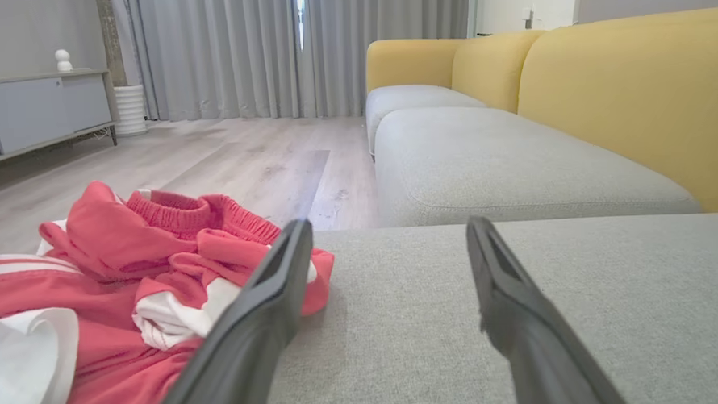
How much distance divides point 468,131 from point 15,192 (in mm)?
2059

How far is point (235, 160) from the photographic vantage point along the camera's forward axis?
2337mm

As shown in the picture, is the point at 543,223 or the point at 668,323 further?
the point at 543,223

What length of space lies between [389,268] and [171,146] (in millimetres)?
2696

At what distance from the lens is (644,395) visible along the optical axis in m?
0.222

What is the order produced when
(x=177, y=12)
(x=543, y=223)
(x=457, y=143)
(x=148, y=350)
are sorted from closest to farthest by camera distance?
(x=148, y=350) → (x=543, y=223) → (x=457, y=143) → (x=177, y=12)

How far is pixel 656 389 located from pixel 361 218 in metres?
1.264

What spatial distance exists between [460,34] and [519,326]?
393.5 cm

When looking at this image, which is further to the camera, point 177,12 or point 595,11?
point 177,12

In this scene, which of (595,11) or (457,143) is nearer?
(457,143)

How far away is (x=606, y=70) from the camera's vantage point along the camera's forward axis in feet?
3.374

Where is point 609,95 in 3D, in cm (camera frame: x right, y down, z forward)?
(67.8, -28.9, 100.9)

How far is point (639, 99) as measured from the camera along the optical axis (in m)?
0.887

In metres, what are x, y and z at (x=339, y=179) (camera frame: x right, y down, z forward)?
(-0.093, -0.111, 1.933)

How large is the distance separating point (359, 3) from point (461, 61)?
1428 millimetres

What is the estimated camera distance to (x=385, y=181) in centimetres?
101.6

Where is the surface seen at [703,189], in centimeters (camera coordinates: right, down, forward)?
(66.8, -2.5, 70.3)

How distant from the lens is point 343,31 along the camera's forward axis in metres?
3.566

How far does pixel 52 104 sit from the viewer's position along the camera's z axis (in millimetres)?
2197

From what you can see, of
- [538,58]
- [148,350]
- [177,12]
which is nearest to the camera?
[148,350]

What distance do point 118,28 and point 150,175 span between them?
218.8 centimetres

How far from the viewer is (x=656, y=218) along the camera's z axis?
18.96 inches

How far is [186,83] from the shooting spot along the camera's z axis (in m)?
3.694
